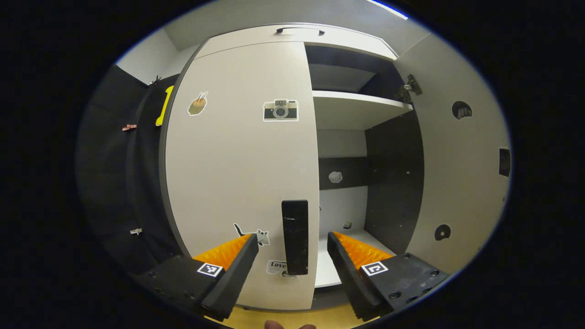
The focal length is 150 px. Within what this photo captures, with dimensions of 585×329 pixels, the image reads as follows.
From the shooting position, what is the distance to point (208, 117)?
0.184 m

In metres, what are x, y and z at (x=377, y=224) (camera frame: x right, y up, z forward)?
(0.297, -0.227, 0.405)

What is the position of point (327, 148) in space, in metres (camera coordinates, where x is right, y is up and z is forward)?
(0.125, 0.070, 0.489)

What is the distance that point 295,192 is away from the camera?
7.41 inches

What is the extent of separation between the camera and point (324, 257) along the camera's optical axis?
0.364 metres

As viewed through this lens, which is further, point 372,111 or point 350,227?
point 350,227

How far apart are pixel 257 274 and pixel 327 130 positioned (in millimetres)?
506

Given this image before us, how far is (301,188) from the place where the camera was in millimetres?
188

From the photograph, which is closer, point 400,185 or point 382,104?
point 382,104

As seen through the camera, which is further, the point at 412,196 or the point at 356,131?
the point at 356,131

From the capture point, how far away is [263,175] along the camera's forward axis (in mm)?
188

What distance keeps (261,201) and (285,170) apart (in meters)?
0.058

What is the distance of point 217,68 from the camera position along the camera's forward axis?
185mm

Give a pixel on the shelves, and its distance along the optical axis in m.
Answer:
(356, 107), 0.273 m

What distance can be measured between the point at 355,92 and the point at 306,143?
1.513ft

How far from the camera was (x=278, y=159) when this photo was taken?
0.188 meters

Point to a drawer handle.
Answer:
(280, 30)

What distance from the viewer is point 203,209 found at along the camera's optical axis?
185 mm

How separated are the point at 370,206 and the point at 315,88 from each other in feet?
1.745
